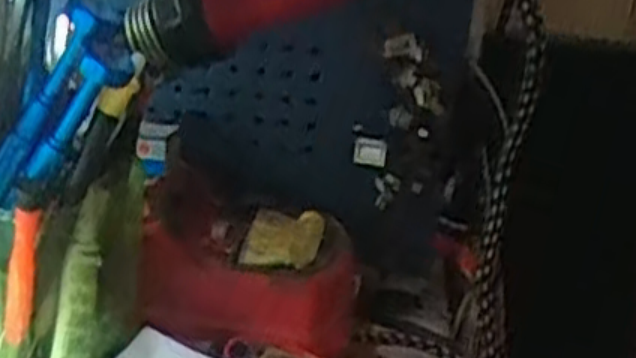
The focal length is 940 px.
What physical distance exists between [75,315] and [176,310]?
0.245 feet

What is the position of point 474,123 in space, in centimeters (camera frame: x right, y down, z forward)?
(9.9, -3.5, 60.3)

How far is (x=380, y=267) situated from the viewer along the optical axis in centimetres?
46.3

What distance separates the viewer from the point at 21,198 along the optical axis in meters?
0.276

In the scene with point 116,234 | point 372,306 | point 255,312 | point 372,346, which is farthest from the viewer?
point 372,306

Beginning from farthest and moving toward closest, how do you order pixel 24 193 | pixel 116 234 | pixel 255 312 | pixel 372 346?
pixel 372 346, pixel 255 312, pixel 116 234, pixel 24 193

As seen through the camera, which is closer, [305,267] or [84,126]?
[84,126]

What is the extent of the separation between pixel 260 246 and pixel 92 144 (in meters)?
0.124

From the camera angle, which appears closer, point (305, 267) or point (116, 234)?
point (116, 234)

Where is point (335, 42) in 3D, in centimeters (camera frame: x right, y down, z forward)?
(0.8, -6.1, 42.5)

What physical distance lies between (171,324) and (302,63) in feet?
0.450

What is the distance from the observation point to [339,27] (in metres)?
0.423

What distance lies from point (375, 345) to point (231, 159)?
0.111 metres

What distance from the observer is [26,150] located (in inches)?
11.26

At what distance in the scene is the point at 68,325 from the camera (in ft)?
0.988

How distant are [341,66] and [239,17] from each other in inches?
3.35

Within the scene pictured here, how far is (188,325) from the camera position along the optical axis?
37.1cm

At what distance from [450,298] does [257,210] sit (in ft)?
0.387

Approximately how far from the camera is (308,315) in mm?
374

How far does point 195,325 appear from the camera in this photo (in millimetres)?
371

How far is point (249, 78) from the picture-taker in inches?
17.35

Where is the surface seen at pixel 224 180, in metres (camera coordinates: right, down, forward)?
(-0.045, 0.001, 0.446)

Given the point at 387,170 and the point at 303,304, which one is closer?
the point at 303,304
